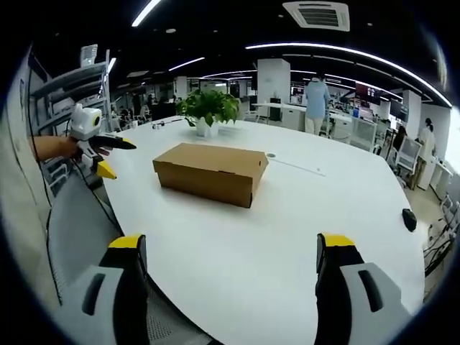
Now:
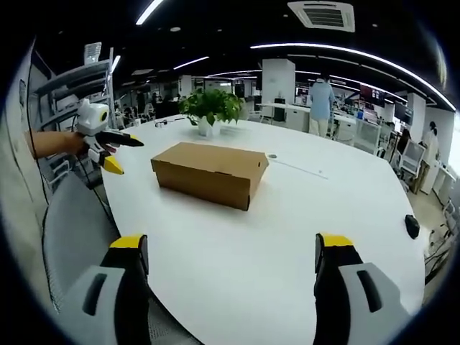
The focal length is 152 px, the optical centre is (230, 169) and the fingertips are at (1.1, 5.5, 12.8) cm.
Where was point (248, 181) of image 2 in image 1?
[251, 179]
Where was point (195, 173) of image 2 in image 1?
[197, 173]
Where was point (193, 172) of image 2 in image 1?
[196, 172]
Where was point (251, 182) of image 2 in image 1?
[253, 181]
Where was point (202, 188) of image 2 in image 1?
[205, 187]
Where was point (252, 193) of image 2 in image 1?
[254, 191]
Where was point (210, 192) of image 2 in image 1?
[212, 191]
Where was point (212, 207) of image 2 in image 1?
[215, 205]
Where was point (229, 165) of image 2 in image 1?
[231, 164]
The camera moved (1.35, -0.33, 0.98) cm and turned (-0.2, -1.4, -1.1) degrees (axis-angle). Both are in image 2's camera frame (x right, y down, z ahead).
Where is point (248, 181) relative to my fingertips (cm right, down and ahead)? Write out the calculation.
Same point in image 1: (251, 179)
Lens distortion: small
Without the rotation = (251, 179) rotated by (0.2, 1.4, 1.1) degrees = (255, 179)
Disparity in x = 255 − 248 = 7 px, too small to triangulate
Depth by eye ≈ 30.8 cm
Right of the camera = (x − centre x) × depth / focal length = (248 − 230) × 30.8 / 152 = 3.6 cm
Down from the camera = (y − centre y) × depth / focal length = (181 − 169) × 30.8 / 152 = 2.4 cm
Offset = (right, down, depth) − fingertips = (3.6, 2.4, 30.8) − (1.1, 5.5, 12.8) = (2.5, -3.1, 18.0) cm
Is that point where the fingertips would close? no
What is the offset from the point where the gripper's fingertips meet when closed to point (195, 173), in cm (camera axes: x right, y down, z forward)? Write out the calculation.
Same point in image 1: (197, 173)
Lens distortion: small
Without the rotation = (197, 173) rotated by (0.2, 1.4, 1.1) degrees = (201, 172)
Disparity in x = 201 − 195 = 6 px, too small to triangulate
Depth by eye ≈ 35.7 cm
Right of the camera ≈ -8.5 cm
Down from the camera ≈ 0.9 cm
Offset = (right, down, depth) − fingertips = (-8.5, 0.9, 35.7) − (1.1, 5.5, 12.8) = (-9.6, -4.6, 22.9) cm
Is that point where the fingertips would close? no
